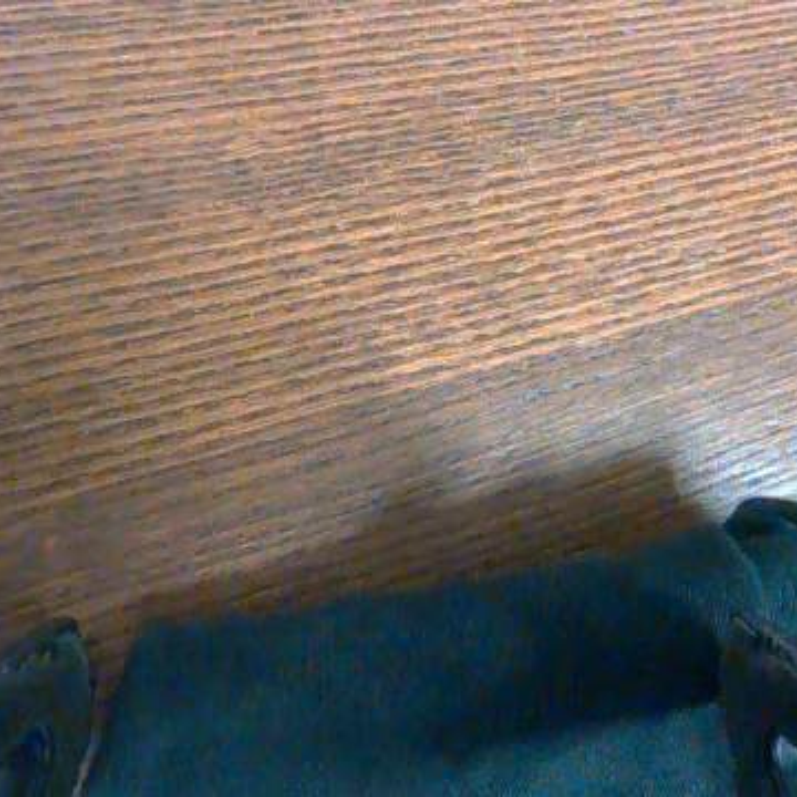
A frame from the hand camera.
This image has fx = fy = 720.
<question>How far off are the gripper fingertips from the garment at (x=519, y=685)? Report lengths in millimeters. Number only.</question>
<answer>19</answer>
